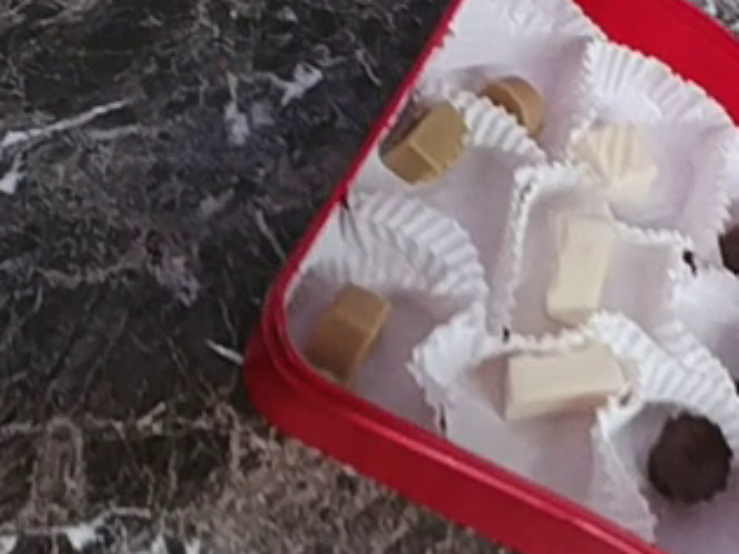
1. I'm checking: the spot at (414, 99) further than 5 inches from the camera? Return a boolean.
true
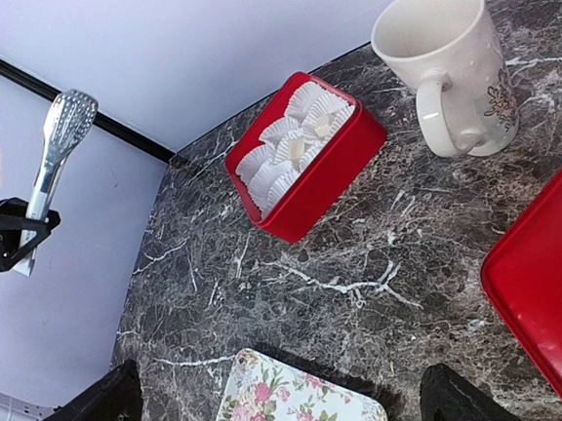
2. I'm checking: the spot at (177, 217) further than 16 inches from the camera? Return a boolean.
true
